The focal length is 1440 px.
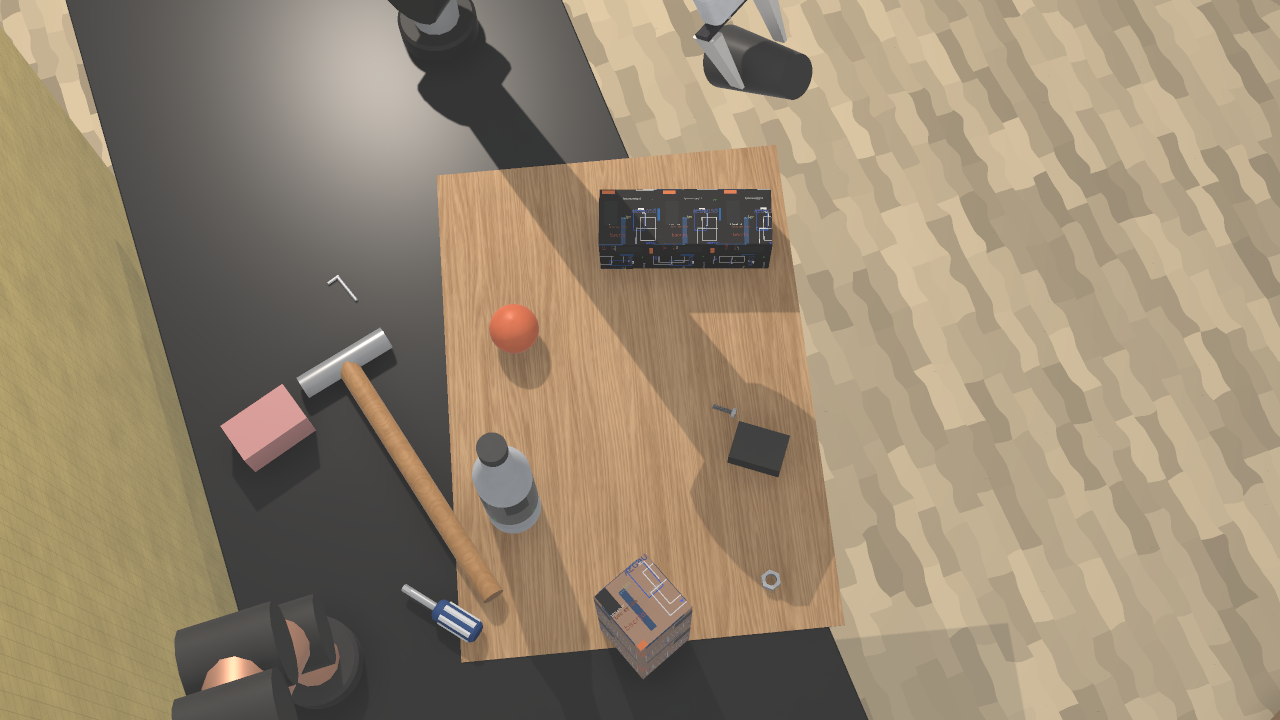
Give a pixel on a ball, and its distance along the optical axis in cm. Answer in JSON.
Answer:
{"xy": [514, 328], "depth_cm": 161.4}

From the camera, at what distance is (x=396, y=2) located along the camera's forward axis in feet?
5.615

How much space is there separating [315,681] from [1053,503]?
1.301 meters

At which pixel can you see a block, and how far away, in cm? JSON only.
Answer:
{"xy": [268, 428], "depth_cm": 158.7}

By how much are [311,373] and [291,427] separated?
74 millimetres

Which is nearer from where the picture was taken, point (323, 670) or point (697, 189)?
point (323, 670)

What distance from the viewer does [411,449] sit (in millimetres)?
1603

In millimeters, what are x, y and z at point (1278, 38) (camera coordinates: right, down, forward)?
(1154, -581, 2601)

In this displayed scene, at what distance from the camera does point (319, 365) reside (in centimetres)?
163.5

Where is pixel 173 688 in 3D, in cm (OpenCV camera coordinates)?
(-55.3, 39.0, 170.6)

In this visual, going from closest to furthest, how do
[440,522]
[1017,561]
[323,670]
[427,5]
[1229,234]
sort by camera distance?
[323,670] → [440,522] → [427,5] → [1017,561] → [1229,234]

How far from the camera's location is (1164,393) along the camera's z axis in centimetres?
237.0

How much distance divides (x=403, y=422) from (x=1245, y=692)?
1394 mm

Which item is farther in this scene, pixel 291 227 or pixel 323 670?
pixel 291 227

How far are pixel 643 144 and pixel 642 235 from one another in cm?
93.7

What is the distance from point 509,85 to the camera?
1.786 m

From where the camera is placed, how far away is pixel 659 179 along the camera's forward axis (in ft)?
5.701

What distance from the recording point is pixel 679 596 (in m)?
1.375

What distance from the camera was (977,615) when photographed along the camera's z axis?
2.248 metres
